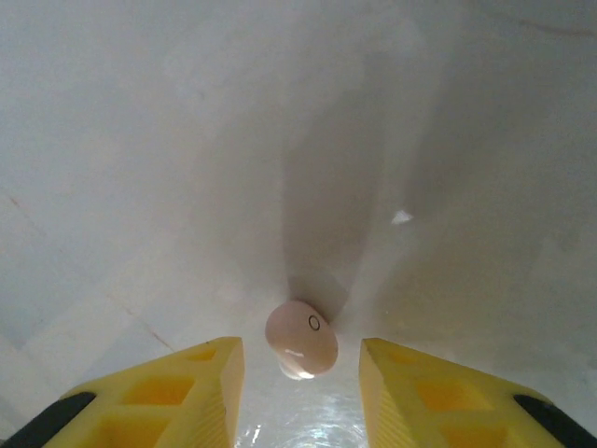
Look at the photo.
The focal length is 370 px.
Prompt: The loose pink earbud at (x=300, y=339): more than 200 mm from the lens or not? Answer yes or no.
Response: no

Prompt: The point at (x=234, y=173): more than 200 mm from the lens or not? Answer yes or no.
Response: no

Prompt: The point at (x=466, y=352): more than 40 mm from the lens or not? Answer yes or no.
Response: yes

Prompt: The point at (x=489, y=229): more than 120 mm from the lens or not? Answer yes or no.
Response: no

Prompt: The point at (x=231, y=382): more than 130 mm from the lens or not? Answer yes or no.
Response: no

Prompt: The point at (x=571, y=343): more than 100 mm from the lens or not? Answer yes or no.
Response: no

